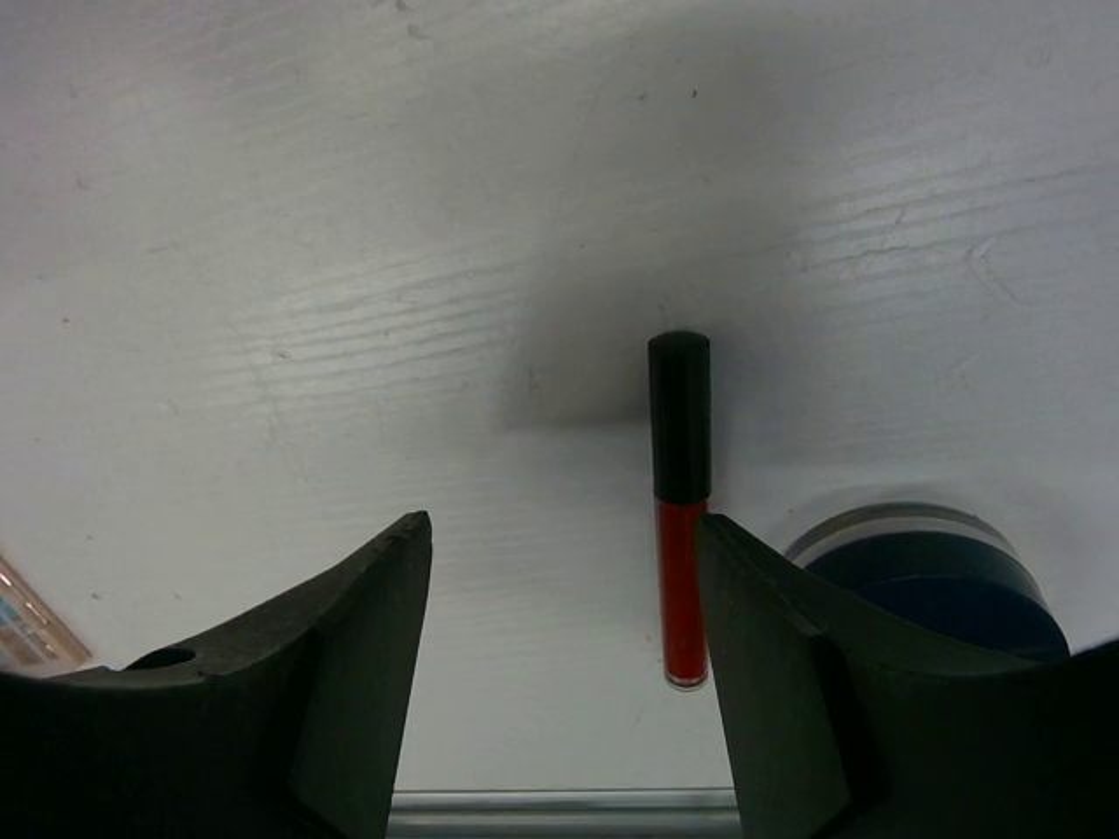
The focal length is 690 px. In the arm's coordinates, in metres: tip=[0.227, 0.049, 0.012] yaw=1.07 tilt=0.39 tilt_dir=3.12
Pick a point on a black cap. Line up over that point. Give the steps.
Black cap: at (681, 416)
Going straight down, the gripper lands at: (579, 465)
Offset right in the image ≈ 0.024 m
Offset up in the image ≈ 0.020 m
Image right, in the arm's axes = (cos(yaw), sin(yaw)) = (cos(1.07), sin(1.07)) = (0.480, 0.877)
Image up, in the arm's axes = (-sin(yaw), cos(yaw)) = (-0.877, 0.480)
Move = offset right × image right + offset up × image up = 0.024 × (0.480, 0.877) + 0.020 × (-0.877, 0.480) = (-0.006, 0.031) m
Target = tip + move = (0.227, 0.049) + (-0.006, 0.031) = (0.221, 0.080) m
Distance to move = √((-0.006)² + 0.031²) = 0.032 m
Lined up already (within 0.02 m)? 0.032 ≥ 0.02, so no
